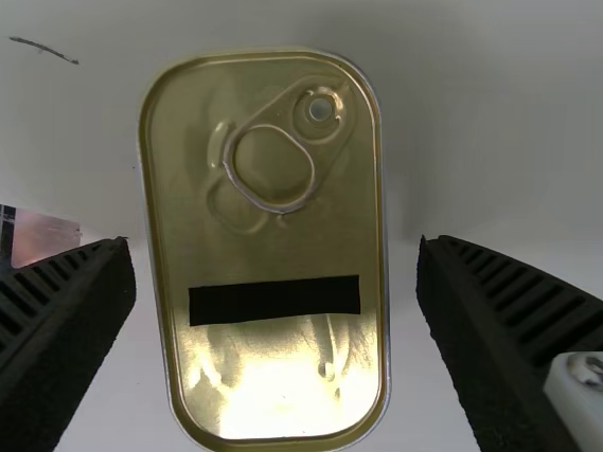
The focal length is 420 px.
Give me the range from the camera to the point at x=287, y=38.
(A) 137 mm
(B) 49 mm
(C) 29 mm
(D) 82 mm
(A) 137 mm

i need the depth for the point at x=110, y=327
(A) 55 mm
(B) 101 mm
(B) 101 mm

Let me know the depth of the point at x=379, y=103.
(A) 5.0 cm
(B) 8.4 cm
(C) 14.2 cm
(C) 14.2 cm

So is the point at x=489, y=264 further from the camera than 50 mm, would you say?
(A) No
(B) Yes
(B) Yes

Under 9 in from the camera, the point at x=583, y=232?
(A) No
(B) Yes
(B) Yes

